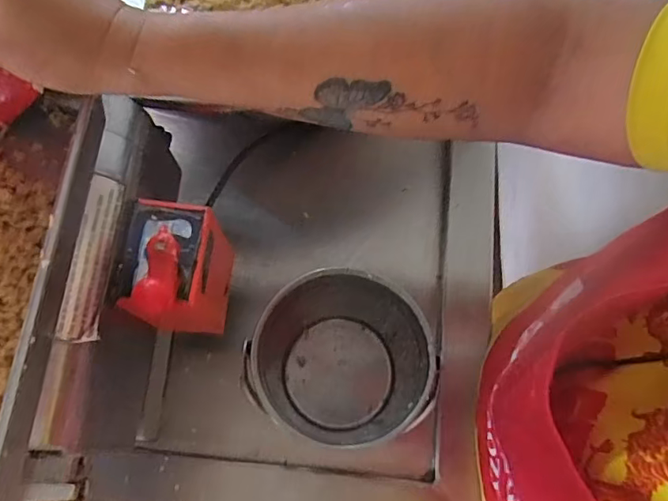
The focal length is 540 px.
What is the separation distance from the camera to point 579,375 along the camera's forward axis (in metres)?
0.289

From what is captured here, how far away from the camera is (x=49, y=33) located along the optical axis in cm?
24.8

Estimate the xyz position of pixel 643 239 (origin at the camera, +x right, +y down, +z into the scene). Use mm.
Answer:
(179, -7, 315)

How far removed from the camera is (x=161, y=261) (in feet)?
1.204

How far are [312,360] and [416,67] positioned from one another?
13.32 inches

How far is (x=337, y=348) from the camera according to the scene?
542 millimetres

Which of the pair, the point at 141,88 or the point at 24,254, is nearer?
the point at 141,88

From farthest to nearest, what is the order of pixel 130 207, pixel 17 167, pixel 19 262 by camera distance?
1. pixel 130 207
2. pixel 17 167
3. pixel 19 262

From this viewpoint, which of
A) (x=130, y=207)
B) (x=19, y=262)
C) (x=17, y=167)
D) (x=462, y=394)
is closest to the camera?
(x=19, y=262)

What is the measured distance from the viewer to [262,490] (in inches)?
19.30

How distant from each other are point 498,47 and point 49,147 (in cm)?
28.5

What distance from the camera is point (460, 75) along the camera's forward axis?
27.3 cm

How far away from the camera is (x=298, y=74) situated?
27.8 cm

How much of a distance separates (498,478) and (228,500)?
24.6cm

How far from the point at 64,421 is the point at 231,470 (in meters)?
0.193

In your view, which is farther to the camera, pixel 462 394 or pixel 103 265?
pixel 462 394

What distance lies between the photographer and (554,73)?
273mm

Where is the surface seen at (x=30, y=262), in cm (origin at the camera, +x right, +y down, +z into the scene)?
(-17.5, 0.7, 31.2)

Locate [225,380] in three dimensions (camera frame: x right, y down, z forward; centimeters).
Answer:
(-10.7, 12.9, 53.8)

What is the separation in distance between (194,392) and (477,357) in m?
0.370

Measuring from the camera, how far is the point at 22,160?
34.6cm

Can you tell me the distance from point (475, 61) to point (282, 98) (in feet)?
0.328

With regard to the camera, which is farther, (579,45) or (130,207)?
(130,207)
